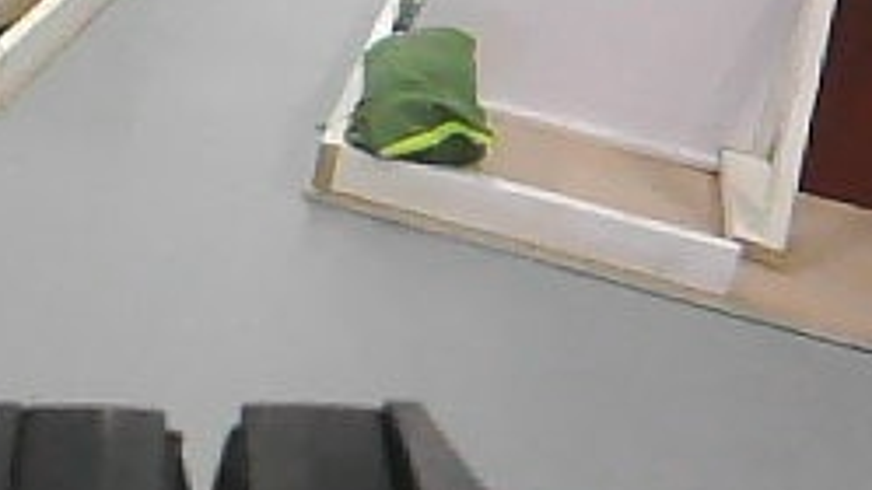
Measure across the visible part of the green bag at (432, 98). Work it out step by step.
Actual size ≈ 18.0 cm
Edges: (362, 98), (478, 98)
Apparent size = 478 - 362 = 116 px
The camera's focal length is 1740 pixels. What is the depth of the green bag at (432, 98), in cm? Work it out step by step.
Depth = focal length × actual size / apparent size = 1740 × 18.0 / 116 = 270.0 cm
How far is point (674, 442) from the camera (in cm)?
215.7
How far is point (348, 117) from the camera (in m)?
2.727
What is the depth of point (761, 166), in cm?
292.8
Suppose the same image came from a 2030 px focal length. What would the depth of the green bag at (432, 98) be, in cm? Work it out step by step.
Depth = focal length × actual size / apparent size = 2030 × 18.0 / 116 = 315.0 cm
